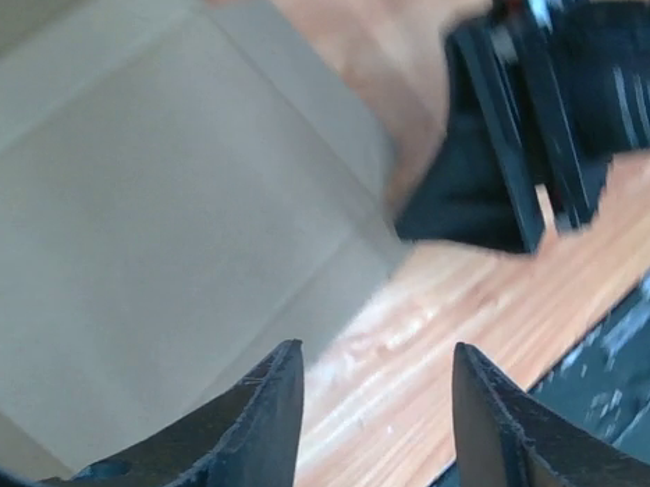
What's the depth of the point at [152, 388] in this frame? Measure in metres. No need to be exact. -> 0.27 metres.
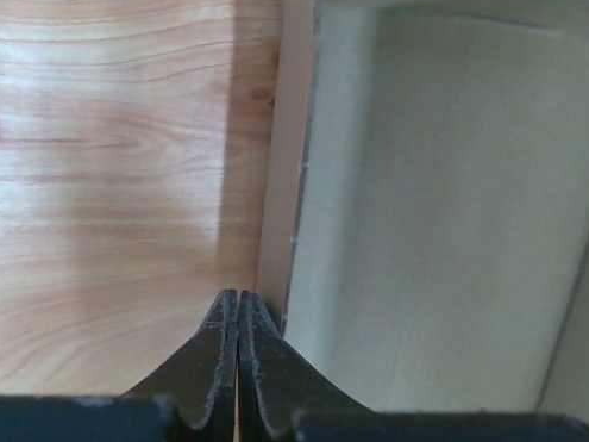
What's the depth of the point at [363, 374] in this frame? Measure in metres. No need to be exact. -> 0.18 metres.
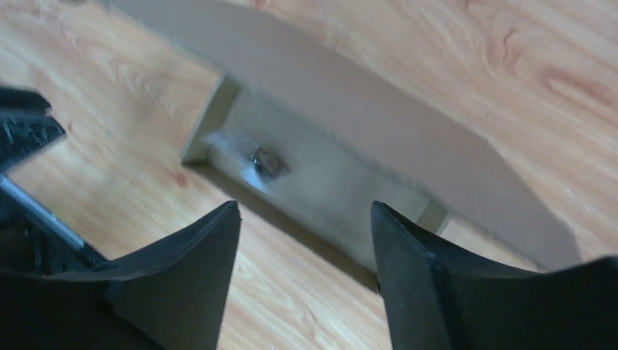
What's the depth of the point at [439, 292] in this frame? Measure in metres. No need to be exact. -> 0.07 metres.
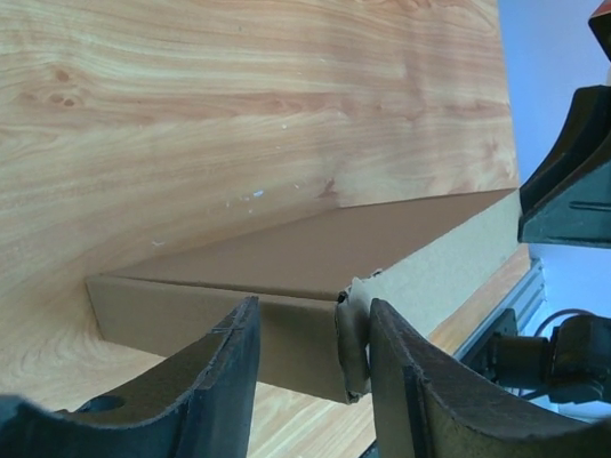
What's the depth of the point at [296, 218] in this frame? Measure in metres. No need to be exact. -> 0.33 metres.
